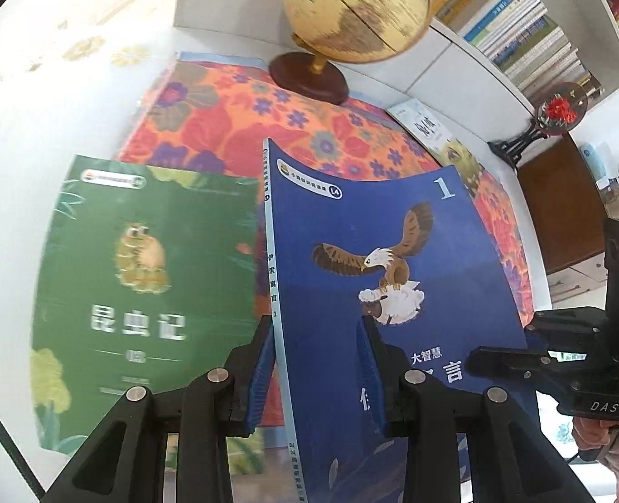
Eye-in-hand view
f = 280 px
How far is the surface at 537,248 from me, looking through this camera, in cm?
56.6 cm
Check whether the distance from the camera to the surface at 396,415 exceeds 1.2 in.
yes
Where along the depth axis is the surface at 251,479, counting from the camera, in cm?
18.1 cm
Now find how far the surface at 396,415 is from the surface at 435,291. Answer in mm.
124 mm
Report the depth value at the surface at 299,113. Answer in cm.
33.6 cm
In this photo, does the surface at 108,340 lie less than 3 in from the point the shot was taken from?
no
